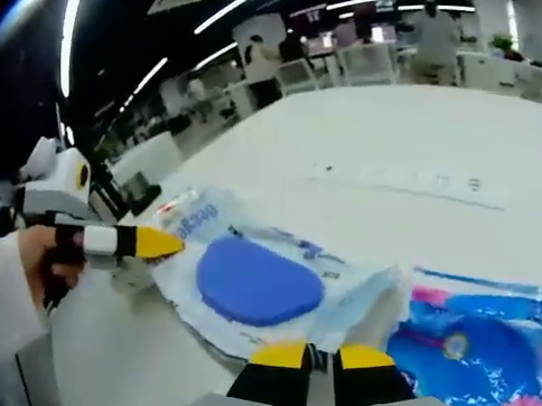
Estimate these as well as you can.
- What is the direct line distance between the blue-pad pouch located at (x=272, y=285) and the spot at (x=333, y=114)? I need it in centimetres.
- approx. 49.7 cm
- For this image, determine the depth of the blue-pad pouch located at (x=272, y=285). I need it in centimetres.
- approx. 17.0 cm
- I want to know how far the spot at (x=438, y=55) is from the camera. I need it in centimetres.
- approx. 161.6 cm
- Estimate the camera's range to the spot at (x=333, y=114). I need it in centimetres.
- approx. 54.9 cm
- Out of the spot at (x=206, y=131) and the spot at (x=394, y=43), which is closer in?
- the spot at (x=394, y=43)
